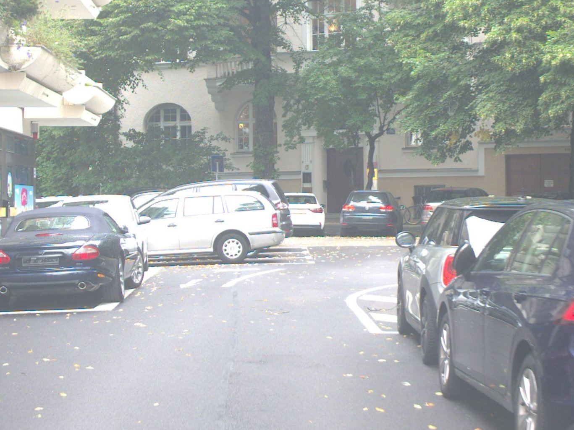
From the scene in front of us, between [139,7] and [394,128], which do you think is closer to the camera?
[139,7]

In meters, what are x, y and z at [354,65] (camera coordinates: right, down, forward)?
(2.13, -4.72, 45.57)

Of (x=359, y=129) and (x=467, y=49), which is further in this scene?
(x=359, y=129)

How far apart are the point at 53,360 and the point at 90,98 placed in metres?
21.3

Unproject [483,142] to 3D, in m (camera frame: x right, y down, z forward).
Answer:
(5.89, -2.17, 43.15)

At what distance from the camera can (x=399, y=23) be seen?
150 ft

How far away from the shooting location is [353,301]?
60.8ft

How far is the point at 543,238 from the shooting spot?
8.59 meters

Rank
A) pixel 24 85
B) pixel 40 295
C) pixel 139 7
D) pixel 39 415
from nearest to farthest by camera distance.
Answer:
1. pixel 39 415
2. pixel 40 295
3. pixel 24 85
4. pixel 139 7

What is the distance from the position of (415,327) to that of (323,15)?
42.2 metres

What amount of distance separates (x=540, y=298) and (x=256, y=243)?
20884 millimetres

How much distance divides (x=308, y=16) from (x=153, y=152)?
763 centimetres

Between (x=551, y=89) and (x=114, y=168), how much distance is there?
17795 millimetres

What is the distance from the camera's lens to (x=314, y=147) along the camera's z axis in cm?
5647

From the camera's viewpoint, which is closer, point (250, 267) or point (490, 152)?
point (250, 267)

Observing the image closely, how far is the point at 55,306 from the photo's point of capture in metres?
18.9

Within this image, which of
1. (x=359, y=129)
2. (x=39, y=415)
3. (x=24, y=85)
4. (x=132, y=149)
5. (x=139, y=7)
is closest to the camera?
(x=39, y=415)

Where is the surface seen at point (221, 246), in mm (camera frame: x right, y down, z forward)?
(-1301, 620, 28615)

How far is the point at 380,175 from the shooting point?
55.4m

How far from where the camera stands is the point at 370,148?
5615cm

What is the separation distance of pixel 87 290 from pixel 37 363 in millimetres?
5767

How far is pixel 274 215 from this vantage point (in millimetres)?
28682

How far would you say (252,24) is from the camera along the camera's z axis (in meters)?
48.8
